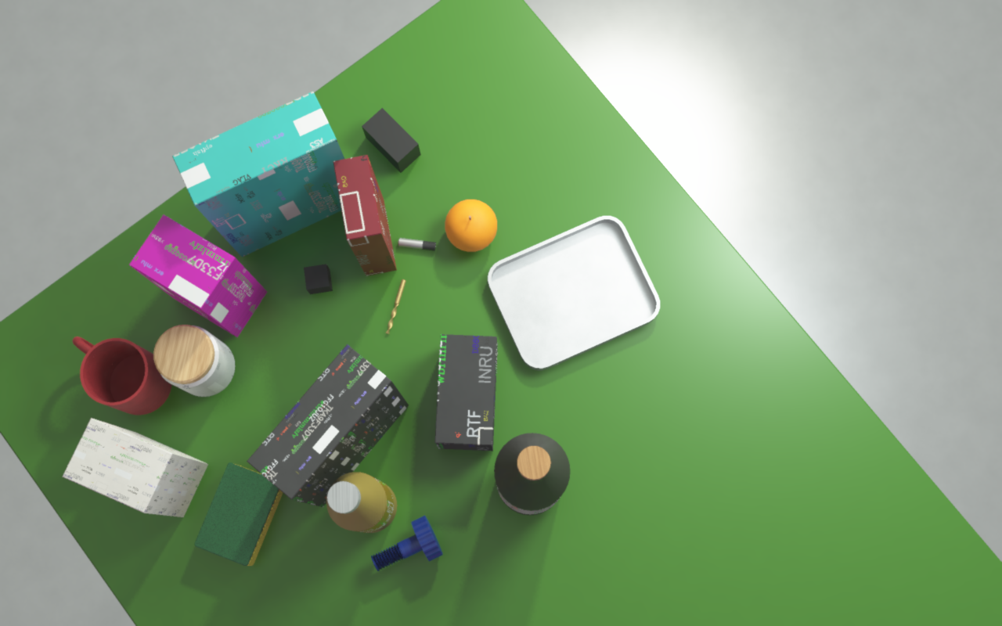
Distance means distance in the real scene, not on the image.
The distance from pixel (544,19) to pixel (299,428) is 1.45m.
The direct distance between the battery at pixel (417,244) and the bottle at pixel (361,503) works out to 0.37m.
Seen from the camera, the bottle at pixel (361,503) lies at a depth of 1.19m.
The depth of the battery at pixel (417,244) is 1.44m.
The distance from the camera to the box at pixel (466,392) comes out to 1.34m.
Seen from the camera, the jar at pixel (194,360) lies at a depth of 1.32m.
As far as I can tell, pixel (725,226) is 2.35m from the camera.
